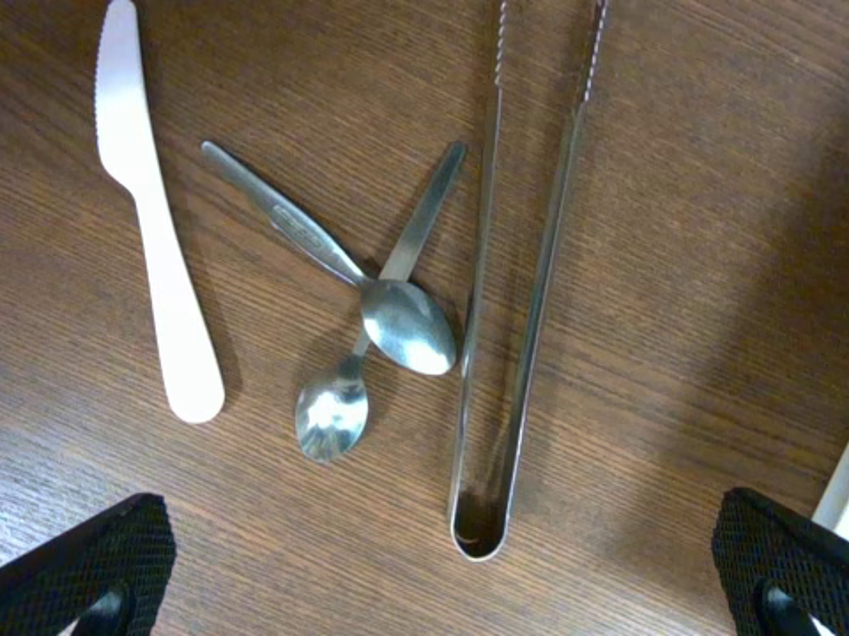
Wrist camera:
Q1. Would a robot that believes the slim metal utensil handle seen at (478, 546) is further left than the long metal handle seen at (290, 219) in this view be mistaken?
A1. yes

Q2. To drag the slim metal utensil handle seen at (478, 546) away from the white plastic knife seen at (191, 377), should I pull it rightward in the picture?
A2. yes

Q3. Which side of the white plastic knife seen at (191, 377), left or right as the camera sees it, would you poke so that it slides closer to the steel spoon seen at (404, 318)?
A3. left

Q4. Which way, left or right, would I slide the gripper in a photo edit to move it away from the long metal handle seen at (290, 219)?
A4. right

